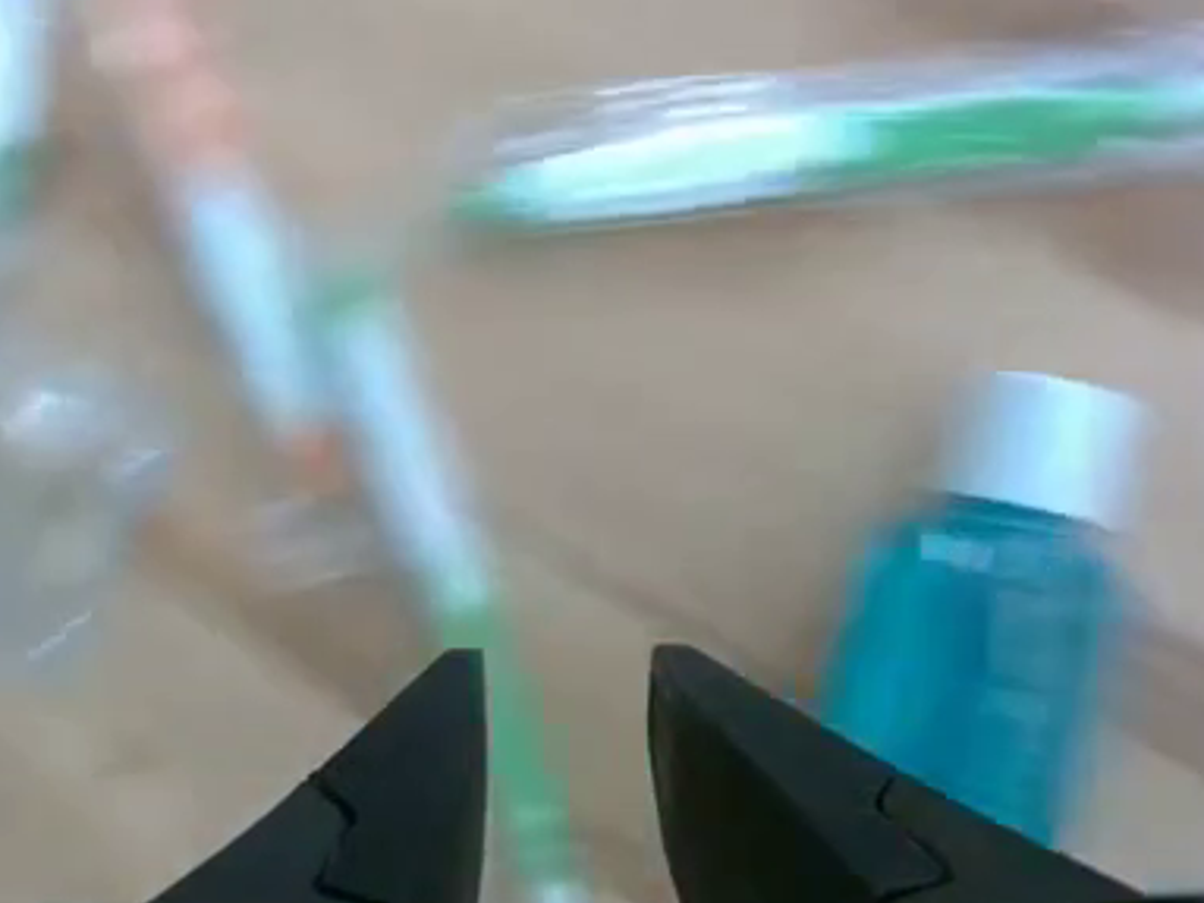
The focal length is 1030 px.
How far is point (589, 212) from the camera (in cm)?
18.5
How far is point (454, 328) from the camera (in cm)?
19.5
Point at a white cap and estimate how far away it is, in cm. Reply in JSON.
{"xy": [1042, 454], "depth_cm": 15.3}
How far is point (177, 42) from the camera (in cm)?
21.3
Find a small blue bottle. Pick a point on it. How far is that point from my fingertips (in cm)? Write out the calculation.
Where the fingertips would meet: pixel (585, 703), depth ≈ 10.9 cm
Small blue bottle: pixel (972, 659), depth ≈ 16.1 cm
Forward = object depth - fingertip depth = 16.1 - 10.9 = 5.2 cm
Right of the fingertips ≈ 6.7 cm
Down from the fingertips ≈ 0.2 cm
Straight-line distance = √(forward² + right² + down²) = √(5.2² + 6.7² + 0.2²) = 8.5 cm
